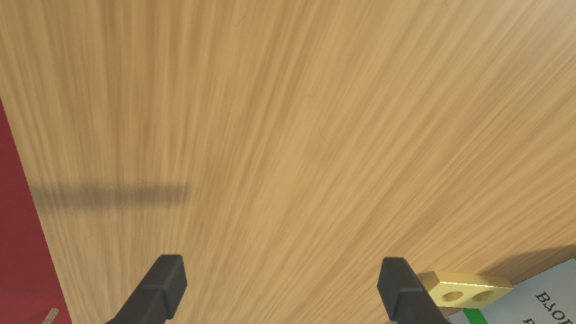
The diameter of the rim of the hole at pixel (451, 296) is 3 cm.
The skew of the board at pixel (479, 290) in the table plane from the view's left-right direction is 15°.
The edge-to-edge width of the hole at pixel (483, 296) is 3 cm.
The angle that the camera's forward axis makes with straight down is 37°.
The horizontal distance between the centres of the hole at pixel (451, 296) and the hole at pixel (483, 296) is 4 cm.
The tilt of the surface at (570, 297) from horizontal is 90°.
